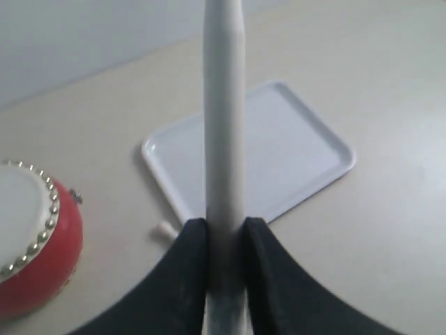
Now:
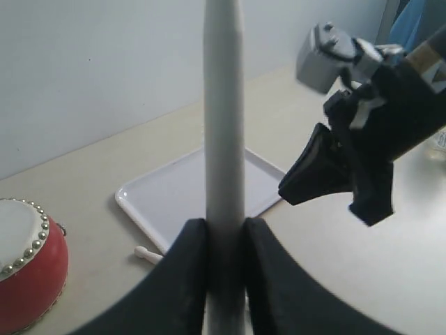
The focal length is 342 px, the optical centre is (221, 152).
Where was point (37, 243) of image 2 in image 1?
[44, 235]
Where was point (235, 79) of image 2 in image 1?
moved
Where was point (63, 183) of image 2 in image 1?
[83, 123]
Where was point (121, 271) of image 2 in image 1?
[142, 249]
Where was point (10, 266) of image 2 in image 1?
[12, 266]
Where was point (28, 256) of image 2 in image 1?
[33, 252]
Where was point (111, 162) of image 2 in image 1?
[138, 100]
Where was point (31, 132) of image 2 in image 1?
[46, 55]
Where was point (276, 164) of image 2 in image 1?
[334, 130]
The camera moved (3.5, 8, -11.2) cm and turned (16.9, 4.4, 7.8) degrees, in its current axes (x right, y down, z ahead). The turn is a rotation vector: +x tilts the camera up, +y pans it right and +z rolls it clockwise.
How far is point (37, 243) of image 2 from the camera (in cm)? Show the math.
Match in image 1: (44, 235)
Lens distortion: small
Without the rotation = (44, 235) rotated by (-16.9, -4.4, -7.8) degrees = (3, 393)
Parallax in y = 393 − 243 = 150 px
Pixels from centre = 393 − 152 = 241 px
Depth = (focal length × move down − pixels from centre × move ahead) ÷ parallax = (342 × 8 − 241 × (-11.2)) ÷ 150 = (2736 − (-2699.2)) ÷ 150 = 5435.2 ÷ 150 = 36.2 cm
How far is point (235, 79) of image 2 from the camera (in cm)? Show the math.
Match in image 1: it moved, so can't triangulate
Estimated depth ≈ 10.2 cm
